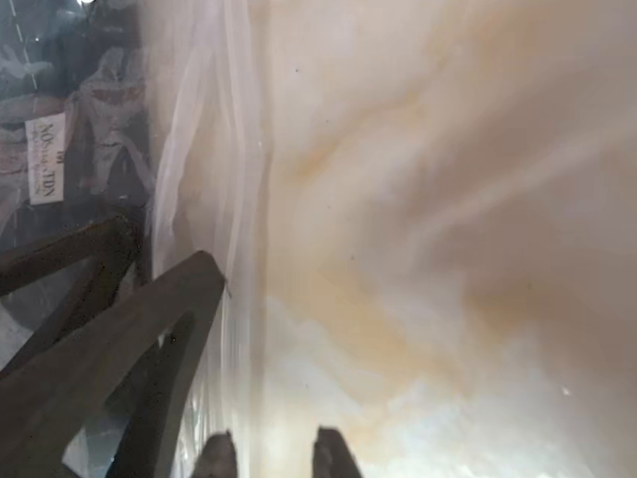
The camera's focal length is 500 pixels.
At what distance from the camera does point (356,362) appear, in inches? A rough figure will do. Looks like 6 in.
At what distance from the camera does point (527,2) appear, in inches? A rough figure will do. Looks like 5 in.
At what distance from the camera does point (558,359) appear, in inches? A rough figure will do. Looks like 5 in.
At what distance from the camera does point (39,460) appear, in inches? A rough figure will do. Looks like 4 in.
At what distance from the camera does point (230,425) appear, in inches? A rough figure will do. Looks like 7 in.
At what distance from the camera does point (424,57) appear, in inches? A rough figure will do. Looks like 5 in.
